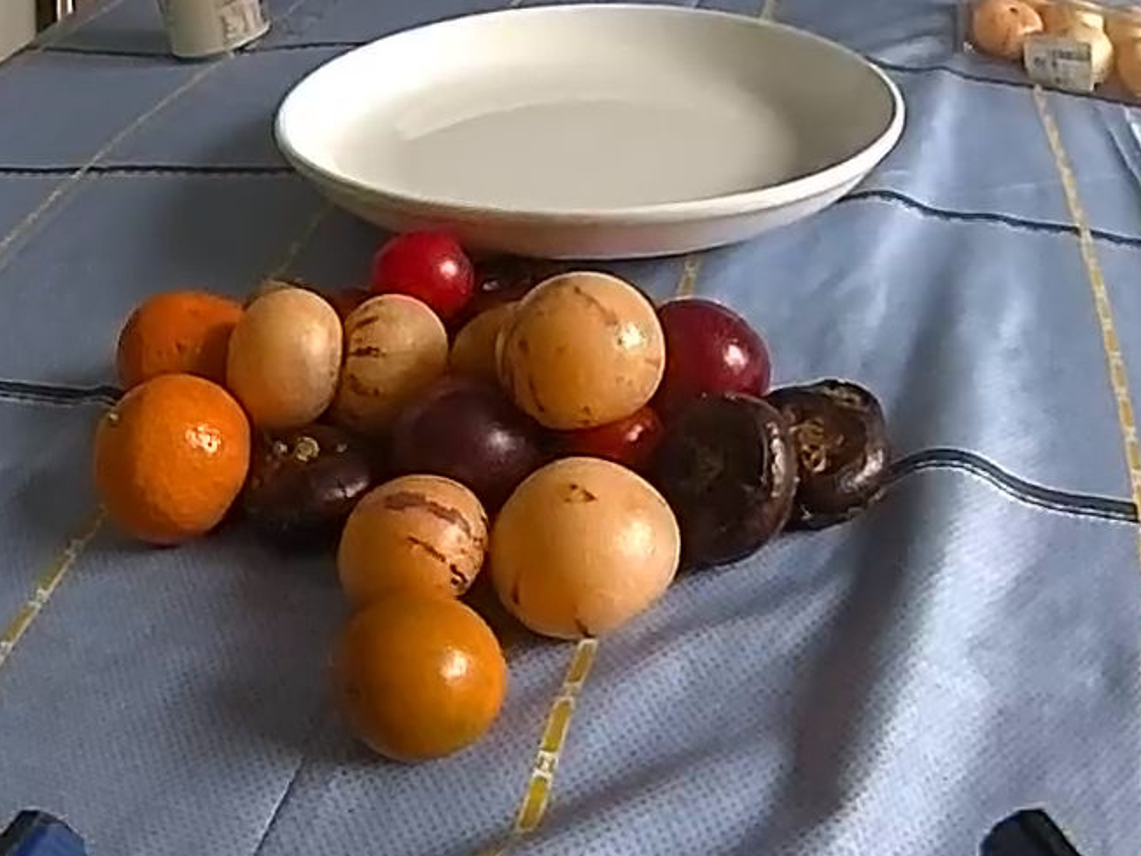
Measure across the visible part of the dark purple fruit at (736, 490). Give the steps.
Real span ≈ 4.2 cm
Edges: (698, 398), (760, 546)
Apparent span = √((760 − 698)² + (546 − 398)²) = 160 px
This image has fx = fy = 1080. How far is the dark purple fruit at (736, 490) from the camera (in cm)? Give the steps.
Distance = focal length × real span / apparent span = 1080 × 4.2 / 160 = 28.4 cm
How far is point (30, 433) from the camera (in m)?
0.348
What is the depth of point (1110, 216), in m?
0.399
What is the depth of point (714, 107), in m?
0.468
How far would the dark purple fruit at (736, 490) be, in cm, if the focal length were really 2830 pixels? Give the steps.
Distance = focal length × real span / apparent span = 2830 × 4.2 / 160 = 74.3 cm
